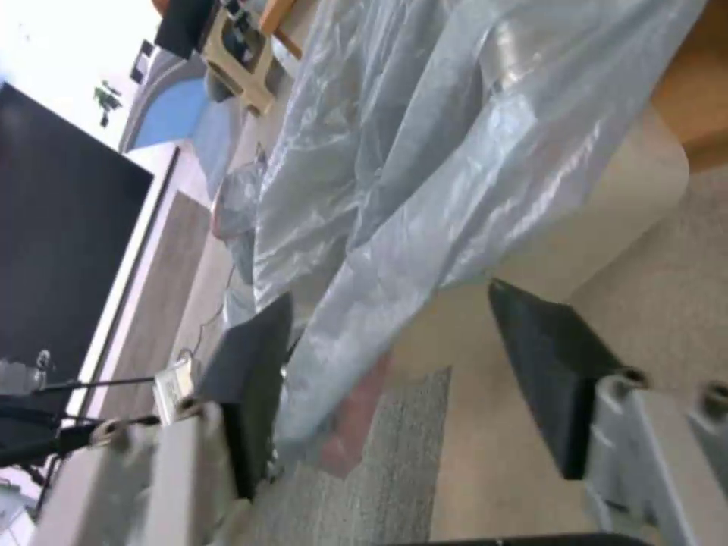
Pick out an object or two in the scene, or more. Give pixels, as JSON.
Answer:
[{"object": "trash can", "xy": [600, 219]}]

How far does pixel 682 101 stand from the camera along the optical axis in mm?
407

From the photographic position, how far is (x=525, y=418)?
0.481 metres

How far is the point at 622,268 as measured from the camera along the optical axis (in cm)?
46.2

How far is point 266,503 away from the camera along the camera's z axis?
0.886 m

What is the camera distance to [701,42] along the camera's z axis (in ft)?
1.338

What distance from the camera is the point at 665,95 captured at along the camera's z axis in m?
0.420
